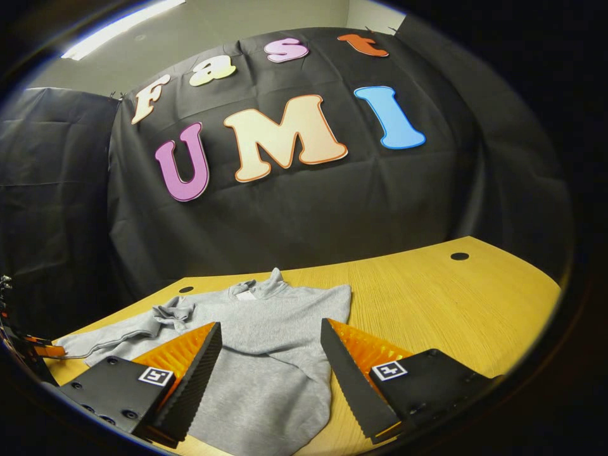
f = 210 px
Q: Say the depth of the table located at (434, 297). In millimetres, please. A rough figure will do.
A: ~302 millimeters.
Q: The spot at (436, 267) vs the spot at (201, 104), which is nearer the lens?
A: The spot at (436, 267).
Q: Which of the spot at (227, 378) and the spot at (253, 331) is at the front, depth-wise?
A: The spot at (227, 378).
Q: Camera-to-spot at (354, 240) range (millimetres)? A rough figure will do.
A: ~634 millimeters.
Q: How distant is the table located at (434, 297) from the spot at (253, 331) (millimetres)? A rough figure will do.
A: ~337 millimeters.
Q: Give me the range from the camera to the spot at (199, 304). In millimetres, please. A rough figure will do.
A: ~459 millimeters.
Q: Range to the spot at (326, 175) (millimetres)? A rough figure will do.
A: ~616 millimeters.
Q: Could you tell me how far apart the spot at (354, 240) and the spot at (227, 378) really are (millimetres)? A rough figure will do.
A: ~547 millimeters.
